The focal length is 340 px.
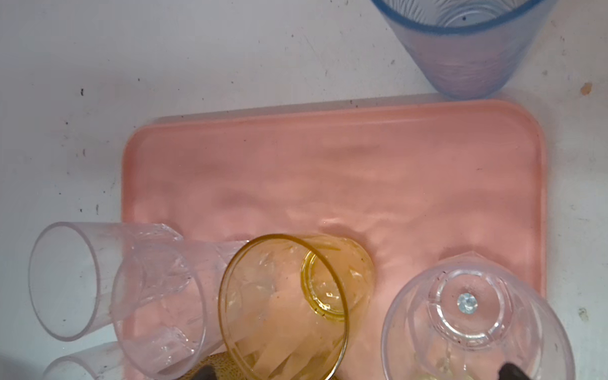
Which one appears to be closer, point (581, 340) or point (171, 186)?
point (581, 340)

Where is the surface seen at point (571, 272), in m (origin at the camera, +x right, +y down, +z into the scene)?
(0.177, 0.051, 0.198)

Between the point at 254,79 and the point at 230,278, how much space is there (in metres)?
0.179

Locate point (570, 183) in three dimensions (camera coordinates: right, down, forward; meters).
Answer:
(0.177, -0.004, 0.200)

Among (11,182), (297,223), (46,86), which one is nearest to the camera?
(297,223)

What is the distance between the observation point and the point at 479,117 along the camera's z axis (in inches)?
8.84

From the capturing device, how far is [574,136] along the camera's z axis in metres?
0.199

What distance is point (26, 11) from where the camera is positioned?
1.588 ft

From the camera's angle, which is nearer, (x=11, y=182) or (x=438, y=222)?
(x=438, y=222)

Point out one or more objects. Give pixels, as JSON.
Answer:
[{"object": "clear glass", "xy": [473, 350]}]

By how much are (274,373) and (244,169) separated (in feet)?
0.559

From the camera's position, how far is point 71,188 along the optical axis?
0.440 m

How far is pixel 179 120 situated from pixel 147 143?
0.144 ft

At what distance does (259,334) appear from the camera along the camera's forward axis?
8.95 inches

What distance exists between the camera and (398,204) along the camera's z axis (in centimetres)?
25.2

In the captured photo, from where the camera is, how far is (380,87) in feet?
0.868

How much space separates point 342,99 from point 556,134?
160 millimetres

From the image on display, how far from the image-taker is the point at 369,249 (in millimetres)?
264
